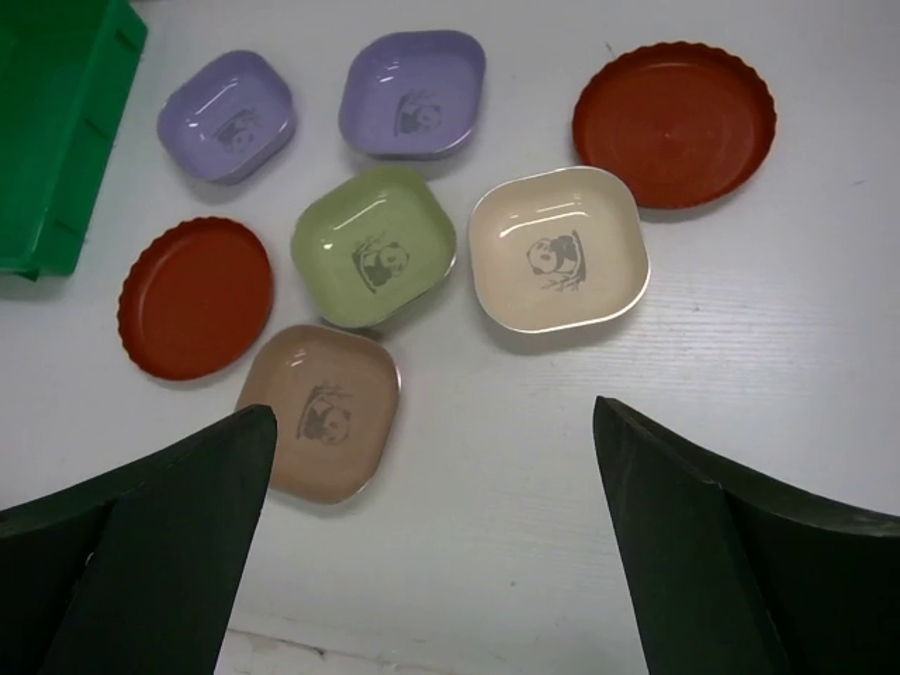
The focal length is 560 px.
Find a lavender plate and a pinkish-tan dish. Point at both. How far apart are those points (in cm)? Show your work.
Lavender plate: pixel (411, 101), depth ≈ 57.4 cm
Pinkish-tan dish: pixel (329, 383), depth ≈ 50.5 cm
Difference across the image ≈ 29.4 cm
Depth difference = 57.4 − 50.5 = 6.9 cm
Distance = √(difference across the image² + depth difference²) = √(29.4² + 6.9²) = 30.2 cm
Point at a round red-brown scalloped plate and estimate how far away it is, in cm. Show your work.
Location: (677, 116)
Edge pixels: (603, 67), (749, 176)
Span in pixels = √((749 − 603)² + (176 − 67)²) = 182 px
Physical span ≈ 17.1 cm
Depth = focal length × physical span / span in pixels = 560 × 17.1 / 182 = 52.6 cm
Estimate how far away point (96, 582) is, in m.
0.075
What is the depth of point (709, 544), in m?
0.082
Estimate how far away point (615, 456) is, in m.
0.130
